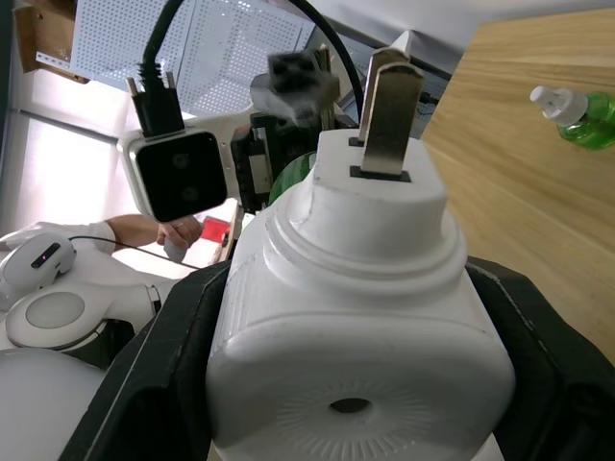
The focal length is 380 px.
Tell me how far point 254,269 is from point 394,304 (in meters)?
0.026

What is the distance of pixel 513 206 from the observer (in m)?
0.435

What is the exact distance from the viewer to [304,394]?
66 millimetres

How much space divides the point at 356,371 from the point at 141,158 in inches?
6.31

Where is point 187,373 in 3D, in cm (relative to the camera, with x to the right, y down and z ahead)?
(-2.0, 2.4, 6.2)

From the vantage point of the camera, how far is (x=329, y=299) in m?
0.062

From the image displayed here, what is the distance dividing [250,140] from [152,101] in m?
0.051

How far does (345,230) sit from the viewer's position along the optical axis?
0.062 m

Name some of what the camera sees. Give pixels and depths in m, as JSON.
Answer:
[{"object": "table", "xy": [519, 182], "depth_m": 0.436}]

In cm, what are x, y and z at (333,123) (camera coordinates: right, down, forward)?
(1.4, -5.4, 19.5)

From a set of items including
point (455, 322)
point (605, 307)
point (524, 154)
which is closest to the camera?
point (455, 322)

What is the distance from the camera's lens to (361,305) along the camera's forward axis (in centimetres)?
6.2

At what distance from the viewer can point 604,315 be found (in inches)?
12.02

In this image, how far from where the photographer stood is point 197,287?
76 millimetres

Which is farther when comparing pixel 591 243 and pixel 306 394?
pixel 591 243

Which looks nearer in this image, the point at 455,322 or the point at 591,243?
the point at 455,322

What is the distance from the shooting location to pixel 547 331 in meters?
0.063

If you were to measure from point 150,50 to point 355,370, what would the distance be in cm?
17.8
